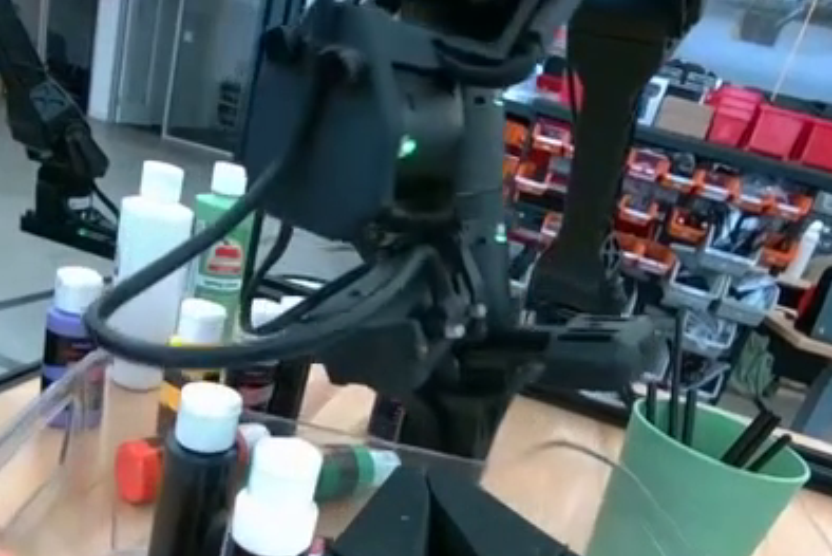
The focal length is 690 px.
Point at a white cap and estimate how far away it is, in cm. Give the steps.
Location: (193, 425)
Endpoints: (179, 412), (237, 423)
Apparent size = sqrt((237 - 179)^2 + (423 - 412)^2) = 59 px
Real size ≈ 2.5 cm
Depth = focal length * real size / apparent size = 690 * 2.5 / 59 = 29.2 cm
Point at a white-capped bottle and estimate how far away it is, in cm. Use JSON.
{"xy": [150, 233], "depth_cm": 47.1}
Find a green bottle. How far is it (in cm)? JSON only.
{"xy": [216, 273], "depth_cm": 56.4}
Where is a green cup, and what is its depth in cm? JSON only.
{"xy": [681, 531], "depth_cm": 33.4}
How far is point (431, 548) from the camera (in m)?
0.08
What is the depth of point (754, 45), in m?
3.84
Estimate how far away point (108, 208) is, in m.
0.84
